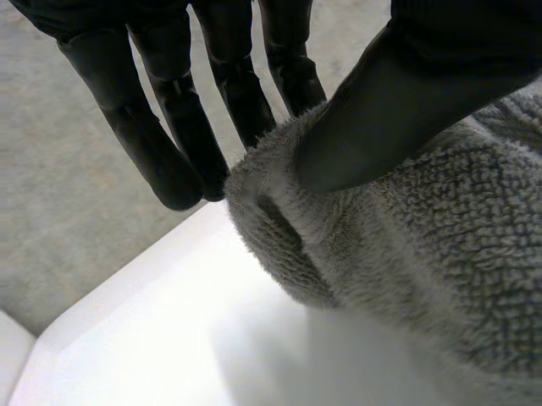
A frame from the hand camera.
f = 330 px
The depth of the surface at (46,136) is 21.1 inches.
The depth of the surface at (130,285) is 20.6 inches.
The depth of the surface at (1,216) is 20.9 inches.
The depth of the surface at (96,209) is 23.1 inches.
The depth of the surface at (117,145) is 22.9 inches.
The depth of the surface at (117,170) is 23.2 inches.
The surface at (46,136) lies at a distance from the surface at (130,285) of about 11.0 inches.
From the surface at (117,145) to the surface at (178,391) it is 17.7 inches.
